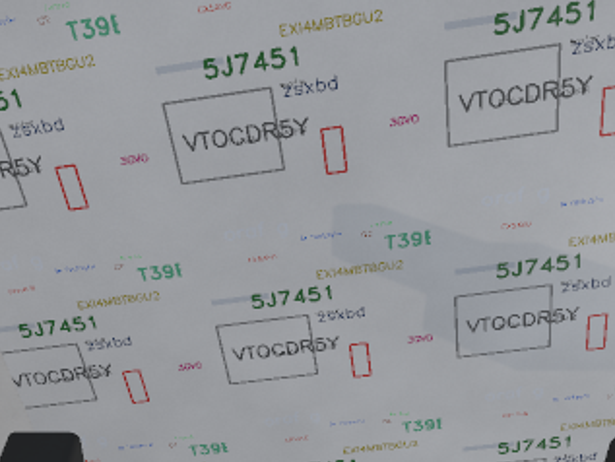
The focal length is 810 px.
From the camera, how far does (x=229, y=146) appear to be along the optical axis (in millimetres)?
224

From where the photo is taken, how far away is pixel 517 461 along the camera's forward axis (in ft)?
0.948

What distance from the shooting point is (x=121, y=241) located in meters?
0.238

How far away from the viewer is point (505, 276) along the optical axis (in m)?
0.249

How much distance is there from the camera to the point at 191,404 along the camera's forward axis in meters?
0.271

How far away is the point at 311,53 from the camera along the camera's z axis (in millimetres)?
212

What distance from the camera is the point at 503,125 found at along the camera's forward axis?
22.4 centimetres
